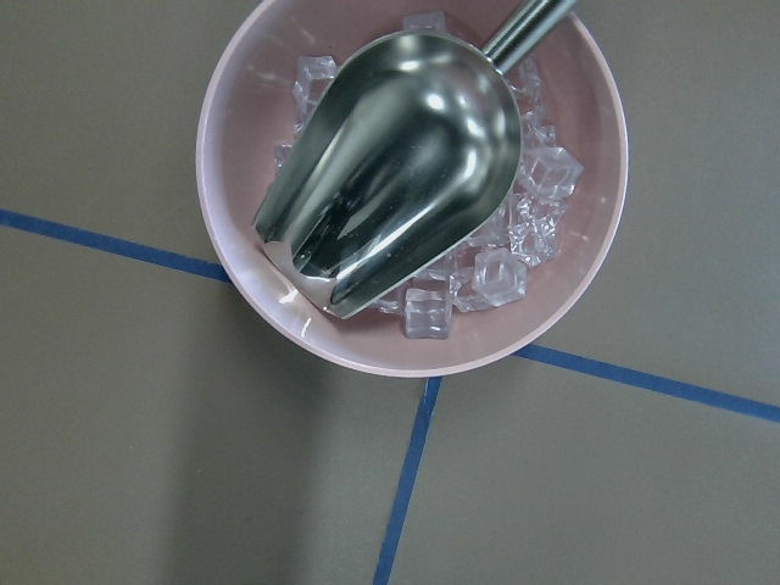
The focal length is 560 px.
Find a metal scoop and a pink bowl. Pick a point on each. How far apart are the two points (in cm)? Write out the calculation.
Metal scoop: at (402, 163), depth ≈ 26.4 cm
Pink bowl: at (248, 115), depth ≈ 29.5 cm
Difference across the image ≈ 8.7 cm
Depth difference = 29.5 - 26.4 = 3.1 cm
Total distance = √(difference across the image² + depth difference²) = √(8.7² + 3.1²) = 9.2 cm
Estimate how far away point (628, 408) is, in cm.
36.2
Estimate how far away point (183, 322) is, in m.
0.363
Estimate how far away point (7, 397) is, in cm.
36.7
